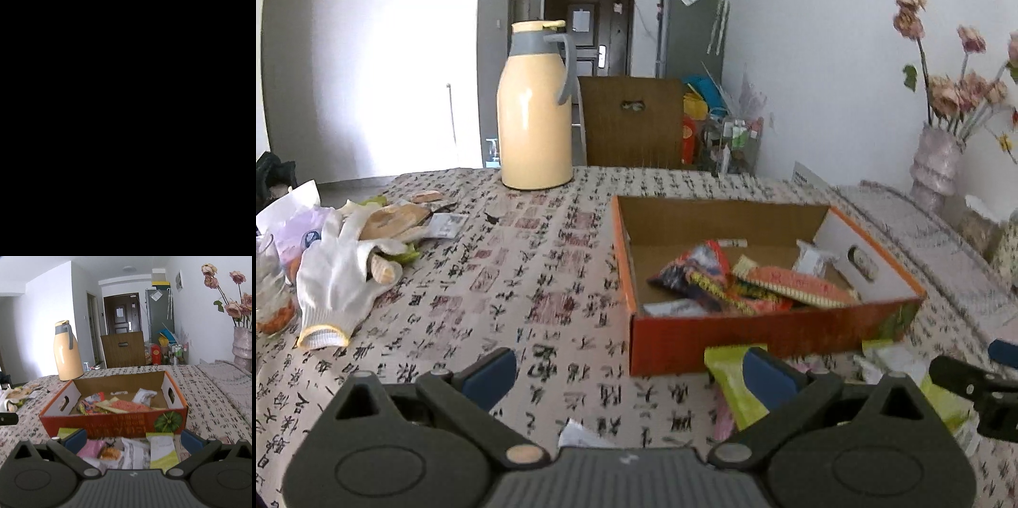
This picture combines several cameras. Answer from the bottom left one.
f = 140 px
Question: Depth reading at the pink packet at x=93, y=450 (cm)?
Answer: 23.6 cm

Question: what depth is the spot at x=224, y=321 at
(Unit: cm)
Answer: 83.7 cm

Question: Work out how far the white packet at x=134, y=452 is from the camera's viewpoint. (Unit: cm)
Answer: 21.0 cm

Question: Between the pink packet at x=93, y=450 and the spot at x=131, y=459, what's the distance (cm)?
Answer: 7.9 cm

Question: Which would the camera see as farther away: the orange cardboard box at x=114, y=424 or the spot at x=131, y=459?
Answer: The orange cardboard box at x=114, y=424

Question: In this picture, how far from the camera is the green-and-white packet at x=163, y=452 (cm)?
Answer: 20.9 cm

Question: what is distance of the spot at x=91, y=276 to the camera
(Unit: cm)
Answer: 327.1 cm

